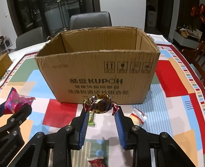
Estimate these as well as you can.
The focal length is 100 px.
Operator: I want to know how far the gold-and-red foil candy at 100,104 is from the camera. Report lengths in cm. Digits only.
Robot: 11.0
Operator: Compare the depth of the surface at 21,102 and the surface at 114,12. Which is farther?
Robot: surface at 114,12
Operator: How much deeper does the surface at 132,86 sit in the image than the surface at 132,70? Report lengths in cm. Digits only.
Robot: 3.0
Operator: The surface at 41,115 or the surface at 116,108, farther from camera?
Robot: surface at 41,115
